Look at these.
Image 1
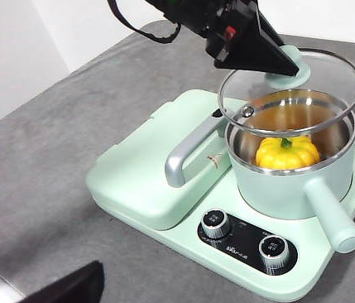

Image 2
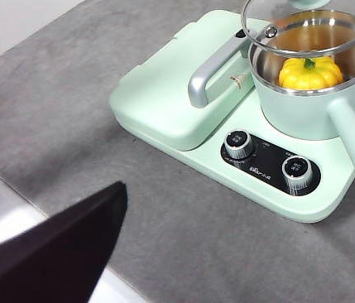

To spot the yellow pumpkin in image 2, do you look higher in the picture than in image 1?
yes
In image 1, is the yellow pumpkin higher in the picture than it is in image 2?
no
